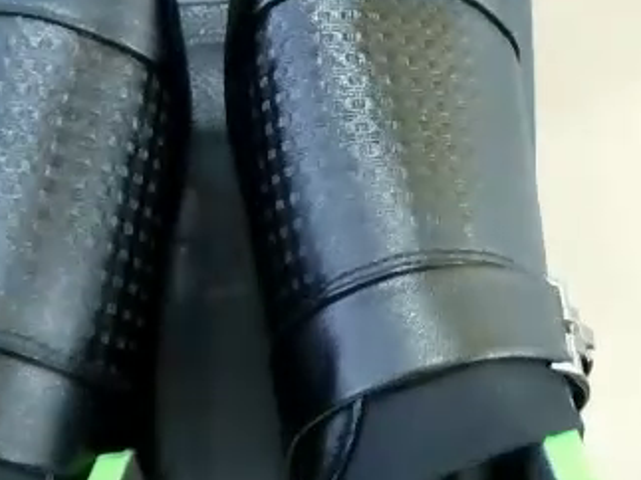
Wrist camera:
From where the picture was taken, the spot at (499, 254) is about 12.8cm away.
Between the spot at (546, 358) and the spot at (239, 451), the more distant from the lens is the spot at (239, 451).
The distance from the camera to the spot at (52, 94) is 14.2cm.
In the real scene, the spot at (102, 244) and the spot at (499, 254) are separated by 7.7cm, point to point.
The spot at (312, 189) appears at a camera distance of 13.3cm.
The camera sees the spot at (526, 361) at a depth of 12.0cm.
